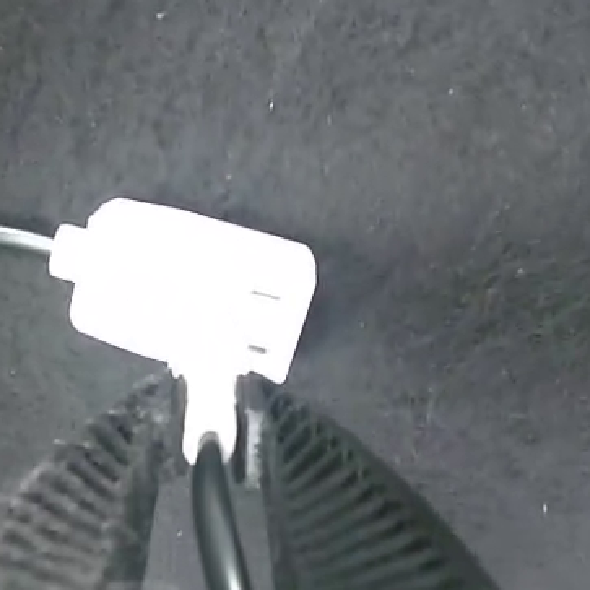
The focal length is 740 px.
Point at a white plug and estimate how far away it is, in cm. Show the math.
Pixel: (189, 291)
Opposite edges: (70, 302), (289, 365)
Span in the image = √((289 − 70)² + (365 − 302)²) = 228 px
Real span ≈ 4.9 cm
Depth = focal length × real span ÷ span in the image = 740 × 4.9 ÷ 228 = 15.9 cm
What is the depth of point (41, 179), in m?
0.161
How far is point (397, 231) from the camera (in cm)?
16.2
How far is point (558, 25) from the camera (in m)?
0.147
